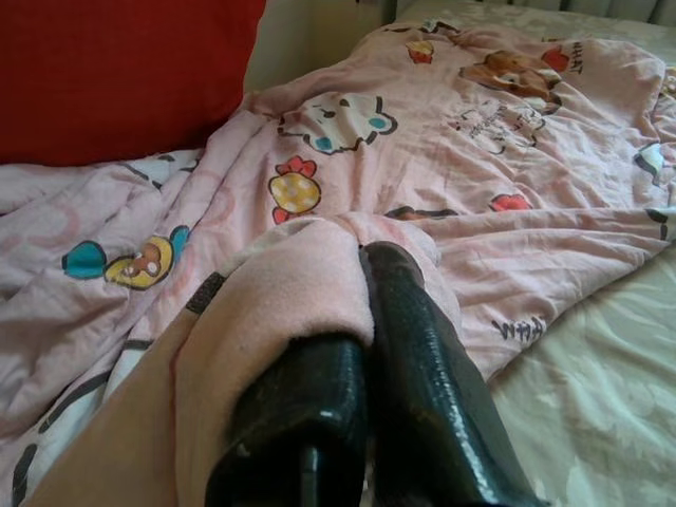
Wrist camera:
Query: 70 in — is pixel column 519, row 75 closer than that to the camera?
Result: yes
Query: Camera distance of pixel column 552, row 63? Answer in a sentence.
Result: The range from the camera to pixel column 552, row 63 is 32.9 in.
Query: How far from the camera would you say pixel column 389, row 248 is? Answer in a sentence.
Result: Measured from the camera, pixel column 389, row 248 is 3.3 in away.
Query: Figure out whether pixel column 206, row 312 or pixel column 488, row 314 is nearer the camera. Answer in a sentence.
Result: Out of pixel column 488, row 314 and pixel column 206, row 312, closest to the camera is pixel column 206, row 312.
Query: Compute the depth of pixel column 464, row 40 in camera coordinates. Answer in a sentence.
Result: The z-distance from the camera to pixel column 464, row 40 is 36.1 in.
